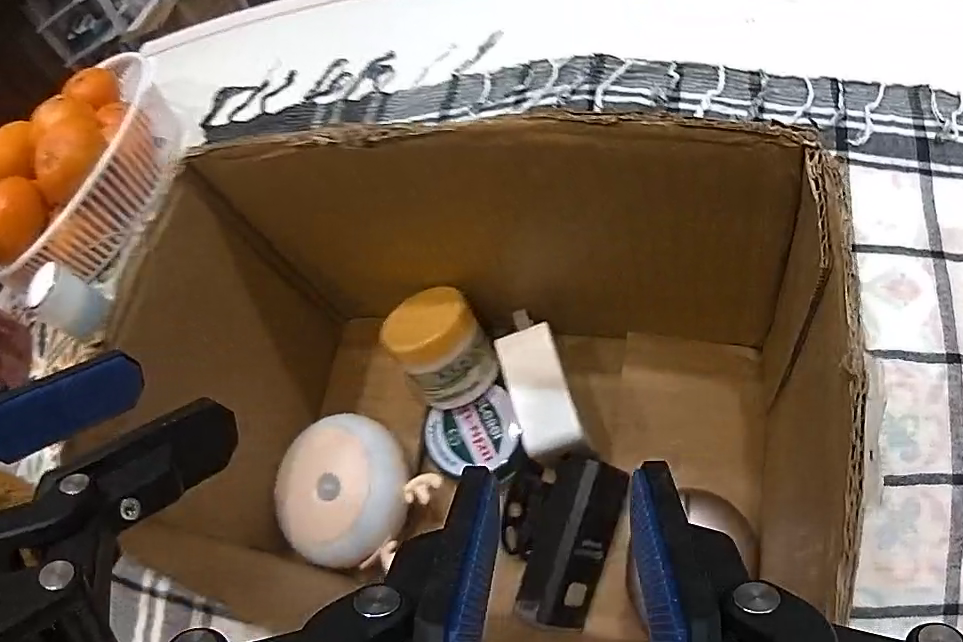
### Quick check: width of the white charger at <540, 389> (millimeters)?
approx. 24 mm

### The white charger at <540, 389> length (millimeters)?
approx. 54 mm

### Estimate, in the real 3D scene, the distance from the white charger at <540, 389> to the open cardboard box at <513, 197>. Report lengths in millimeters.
approx. 79 mm

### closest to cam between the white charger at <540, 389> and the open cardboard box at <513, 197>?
the open cardboard box

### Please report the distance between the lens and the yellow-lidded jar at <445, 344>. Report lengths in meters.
approx. 0.248 m

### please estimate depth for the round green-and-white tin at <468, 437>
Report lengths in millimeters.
approx. 266 mm

